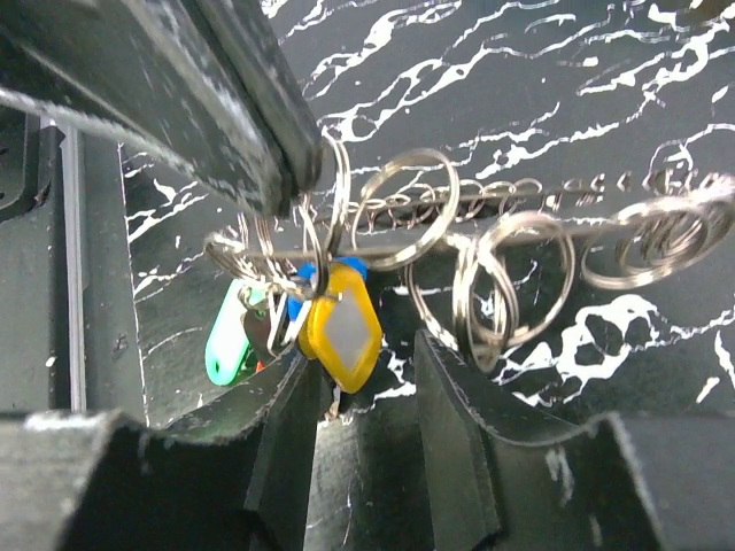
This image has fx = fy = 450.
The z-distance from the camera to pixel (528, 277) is 7.2 inches.
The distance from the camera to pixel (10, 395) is 8.0 inches.
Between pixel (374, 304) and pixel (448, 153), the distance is 3.4 inches.
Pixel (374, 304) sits 7.5 inches from the camera.
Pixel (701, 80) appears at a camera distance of 8.2 inches.
